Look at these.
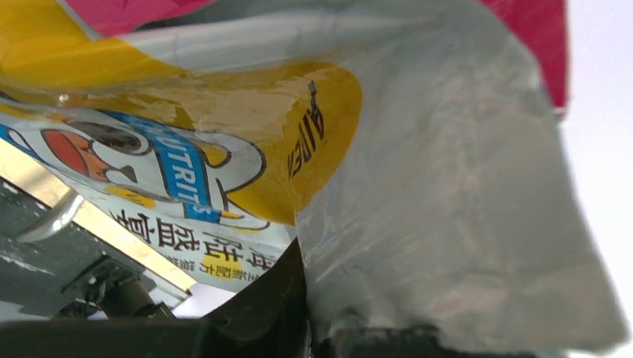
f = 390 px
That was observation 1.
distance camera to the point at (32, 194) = 14.9 inches
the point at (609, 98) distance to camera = 24.2 inches
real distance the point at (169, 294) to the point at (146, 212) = 26.7 inches
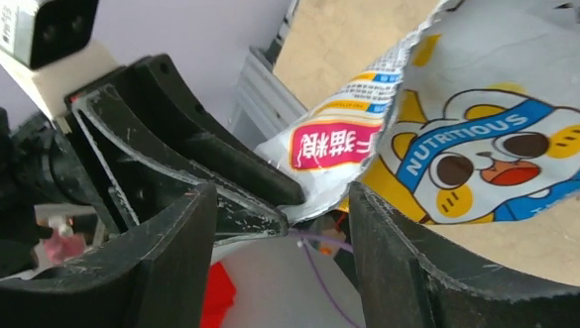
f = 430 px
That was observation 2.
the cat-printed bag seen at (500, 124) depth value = 8.4 inches
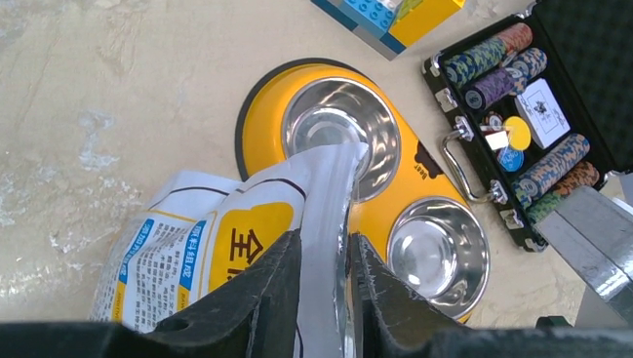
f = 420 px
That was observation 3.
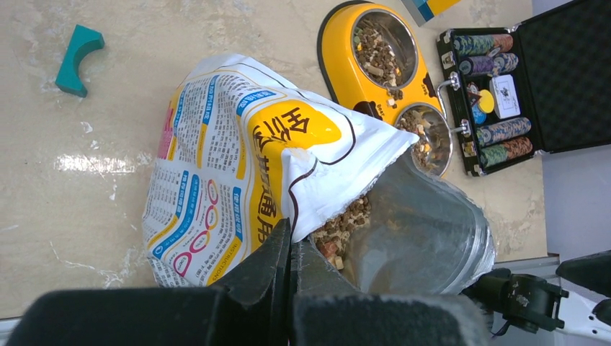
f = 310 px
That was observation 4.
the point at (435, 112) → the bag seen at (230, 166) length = 18.0 inches
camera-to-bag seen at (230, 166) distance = 7.7 inches
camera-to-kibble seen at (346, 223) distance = 12.8 inches
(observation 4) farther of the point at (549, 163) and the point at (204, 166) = the point at (549, 163)
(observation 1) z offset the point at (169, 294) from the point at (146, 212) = 23.7 inches
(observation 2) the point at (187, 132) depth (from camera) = 9.9 inches
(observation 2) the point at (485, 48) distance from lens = 7.0 inches
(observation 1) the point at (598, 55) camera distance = 23.2 inches
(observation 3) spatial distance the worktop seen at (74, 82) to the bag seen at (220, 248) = 11.7 inches
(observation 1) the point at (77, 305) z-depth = 21.9 inches
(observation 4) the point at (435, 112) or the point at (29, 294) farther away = the point at (435, 112)
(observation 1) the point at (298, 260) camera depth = 4.4 inches
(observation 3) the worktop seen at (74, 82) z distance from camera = 16.0 inches
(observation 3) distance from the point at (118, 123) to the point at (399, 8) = 13.6 inches
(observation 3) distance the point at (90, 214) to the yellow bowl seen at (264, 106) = 7.5 inches
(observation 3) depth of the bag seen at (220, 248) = 8.1 inches
